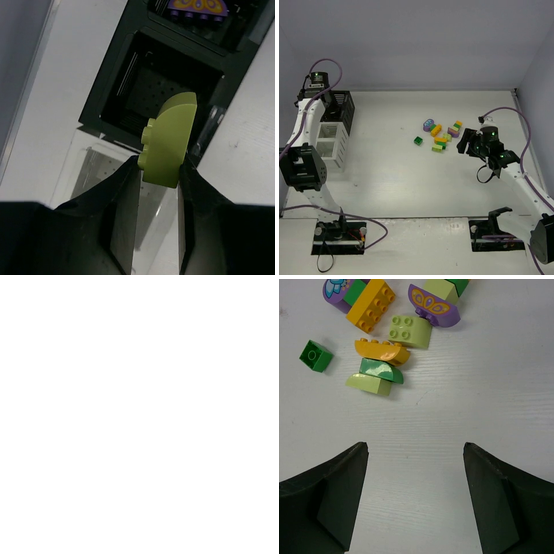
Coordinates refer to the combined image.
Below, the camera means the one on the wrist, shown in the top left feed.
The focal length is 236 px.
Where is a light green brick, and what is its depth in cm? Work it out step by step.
Pixel: (168, 137)
Edges: (153, 184), (176, 94)
Size in the image = √((176 - 153)² + (184 - 94)²) = 93 px
True size ≈ 5.1 cm
Distance from the camera = focal length · true size / size in the image = 236 · 5.1 / 93 = 12.9 cm
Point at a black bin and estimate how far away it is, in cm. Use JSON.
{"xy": [106, 101], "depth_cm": 19.0}
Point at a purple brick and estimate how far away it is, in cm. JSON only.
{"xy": [198, 1], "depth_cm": 24.6}
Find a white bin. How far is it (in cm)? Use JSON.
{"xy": [90, 167], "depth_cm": 20.7}
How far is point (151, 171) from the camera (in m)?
0.127
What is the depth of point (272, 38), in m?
0.298
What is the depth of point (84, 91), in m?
0.313
